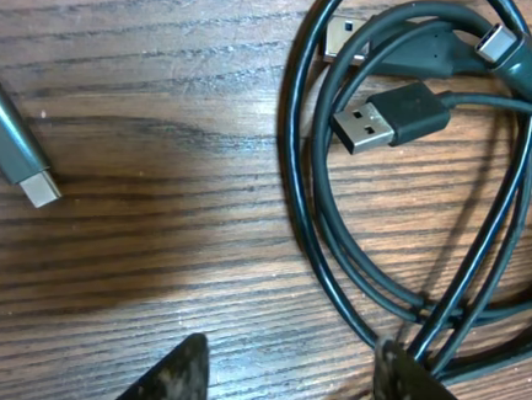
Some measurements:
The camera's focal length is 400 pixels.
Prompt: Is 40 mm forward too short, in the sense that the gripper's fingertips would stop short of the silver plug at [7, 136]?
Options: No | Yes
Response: No

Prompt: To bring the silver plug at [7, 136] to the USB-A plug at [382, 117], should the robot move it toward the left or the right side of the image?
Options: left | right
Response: right

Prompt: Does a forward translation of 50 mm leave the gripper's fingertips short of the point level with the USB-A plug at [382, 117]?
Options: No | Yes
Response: No

